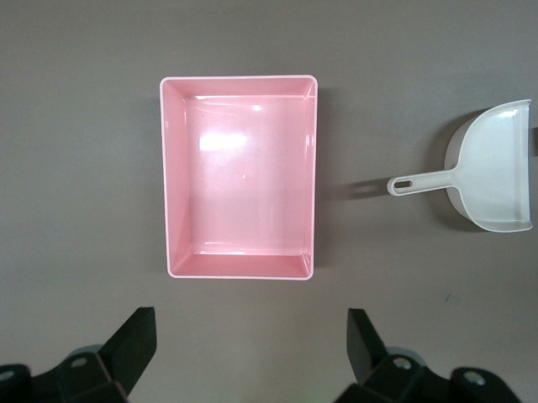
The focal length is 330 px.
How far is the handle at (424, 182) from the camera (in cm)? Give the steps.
Physical size ≈ 12.2 cm
Edge pixels: (388, 188), (452, 178)
Size in the image = sqrt((452 - 388)^2 + (188 - 178)^2) = 65 px
Distance = focal length * physical size / size in the image = 330 * 12.2 / 65 = 61.9 cm
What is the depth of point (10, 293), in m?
0.655
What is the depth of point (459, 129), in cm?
59.1
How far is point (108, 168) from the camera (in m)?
0.618
